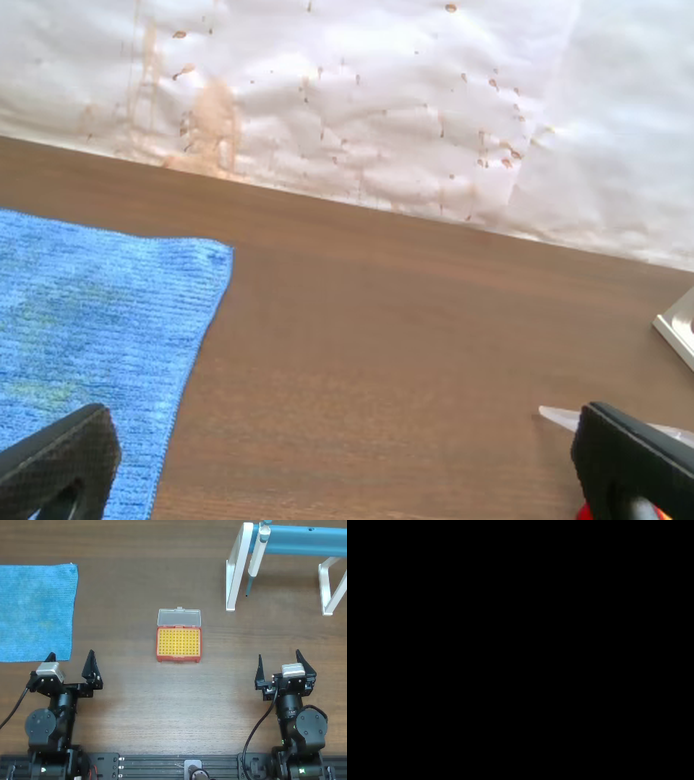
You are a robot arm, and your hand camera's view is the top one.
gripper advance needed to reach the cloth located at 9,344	0.163 m
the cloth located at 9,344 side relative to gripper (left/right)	left
